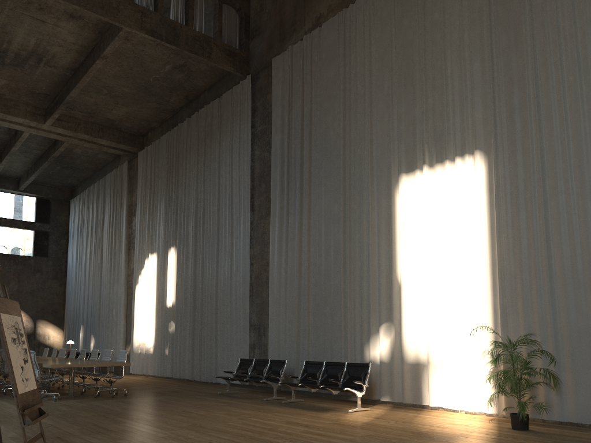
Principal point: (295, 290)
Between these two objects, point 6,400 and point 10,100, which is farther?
point 10,100

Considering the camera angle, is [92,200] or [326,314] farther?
[92,200]

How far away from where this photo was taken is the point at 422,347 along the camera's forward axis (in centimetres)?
917

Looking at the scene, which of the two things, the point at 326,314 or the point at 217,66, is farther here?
the point at 217,66

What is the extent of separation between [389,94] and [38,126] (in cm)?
1360

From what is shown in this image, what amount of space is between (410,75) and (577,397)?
653cm

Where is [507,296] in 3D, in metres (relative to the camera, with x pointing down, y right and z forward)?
(0.11, 3.36, 8.05)

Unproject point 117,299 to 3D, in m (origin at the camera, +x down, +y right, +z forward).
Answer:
(0.37, -7.24, 20.62)

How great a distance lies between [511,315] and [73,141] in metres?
17.5

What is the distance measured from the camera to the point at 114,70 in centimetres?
1524

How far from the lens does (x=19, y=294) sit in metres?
25.4

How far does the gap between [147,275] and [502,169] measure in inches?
538

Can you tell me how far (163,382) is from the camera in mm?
15408

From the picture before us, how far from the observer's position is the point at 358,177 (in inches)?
423

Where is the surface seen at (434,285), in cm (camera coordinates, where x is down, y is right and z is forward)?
(-8, 249, 911)

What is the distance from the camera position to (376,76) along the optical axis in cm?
1049

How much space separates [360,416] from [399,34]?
7458mm

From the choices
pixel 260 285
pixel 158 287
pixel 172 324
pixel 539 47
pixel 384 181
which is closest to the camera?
pixel 539 47

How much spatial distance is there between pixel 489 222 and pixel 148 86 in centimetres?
1236

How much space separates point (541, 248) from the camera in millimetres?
7657

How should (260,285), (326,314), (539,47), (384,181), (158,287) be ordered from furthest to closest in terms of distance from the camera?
1. (158,287)
2. (260,285)
3. (326,314)
4. (384,181)
5. (539,47)

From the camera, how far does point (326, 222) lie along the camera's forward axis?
11.3m

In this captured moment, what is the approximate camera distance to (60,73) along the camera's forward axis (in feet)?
50.7
